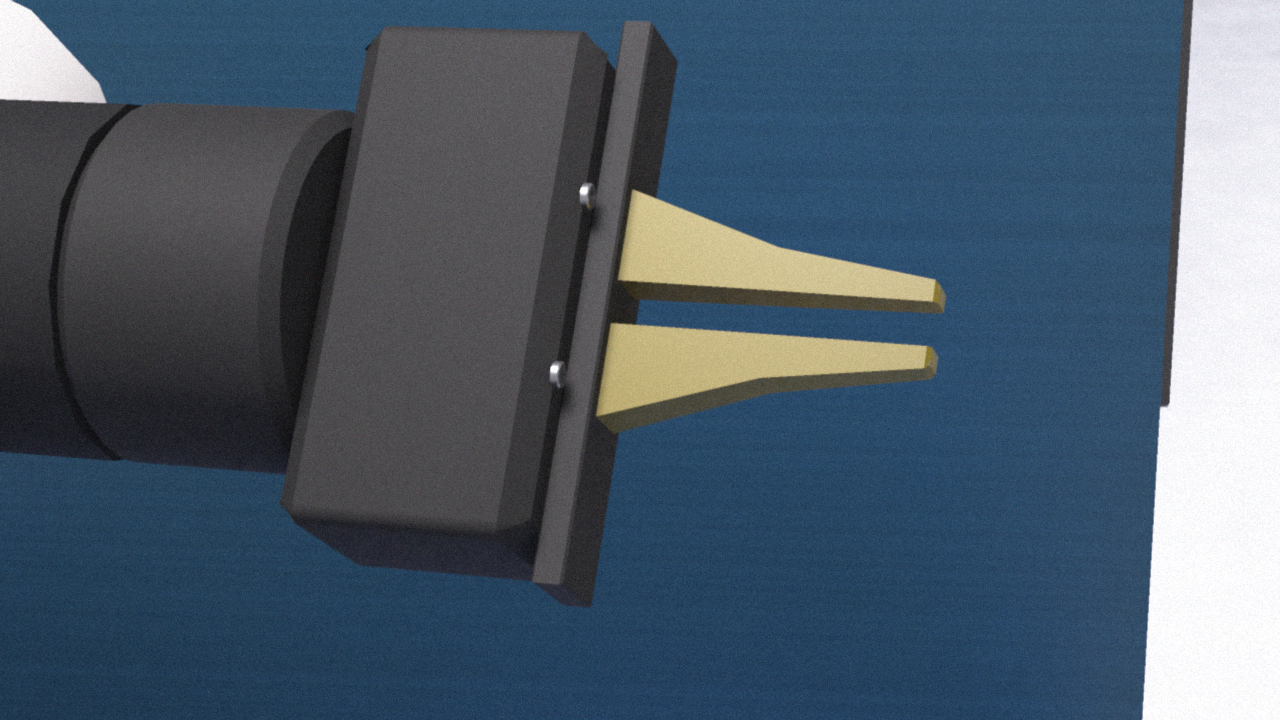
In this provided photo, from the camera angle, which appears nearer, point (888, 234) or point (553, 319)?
point (553, 319)

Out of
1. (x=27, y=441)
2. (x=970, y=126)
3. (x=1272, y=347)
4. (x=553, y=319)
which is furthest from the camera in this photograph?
(x=1272, y=347)

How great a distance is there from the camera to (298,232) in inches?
20.50

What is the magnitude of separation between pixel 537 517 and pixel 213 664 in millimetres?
442

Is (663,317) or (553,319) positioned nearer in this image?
(553,319)

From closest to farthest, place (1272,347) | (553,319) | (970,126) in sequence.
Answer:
(553,319), (970,126), (1272,347)

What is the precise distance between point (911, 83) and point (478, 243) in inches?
11.90

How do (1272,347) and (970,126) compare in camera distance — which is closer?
(970,126)

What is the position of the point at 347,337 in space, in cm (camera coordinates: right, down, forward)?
(-5.3, -0.4, 52.2)

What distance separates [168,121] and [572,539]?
0.11 metres

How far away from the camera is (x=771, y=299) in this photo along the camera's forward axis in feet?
1.71

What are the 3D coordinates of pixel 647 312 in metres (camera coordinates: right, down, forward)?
(0.002, -0.014, 0.845)

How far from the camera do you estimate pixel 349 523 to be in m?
0.51

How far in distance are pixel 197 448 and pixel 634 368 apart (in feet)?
0.28

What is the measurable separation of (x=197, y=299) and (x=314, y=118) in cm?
4.2

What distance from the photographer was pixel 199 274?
51.7cm

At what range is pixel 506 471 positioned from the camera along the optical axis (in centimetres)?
50.5

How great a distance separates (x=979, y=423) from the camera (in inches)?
33.48

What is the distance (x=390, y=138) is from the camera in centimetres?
53.2

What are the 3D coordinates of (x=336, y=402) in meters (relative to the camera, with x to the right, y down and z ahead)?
(-0.055, 0.008, 0.518)

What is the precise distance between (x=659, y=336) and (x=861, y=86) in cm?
29.6

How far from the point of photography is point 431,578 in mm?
902

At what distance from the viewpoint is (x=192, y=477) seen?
89.3cm
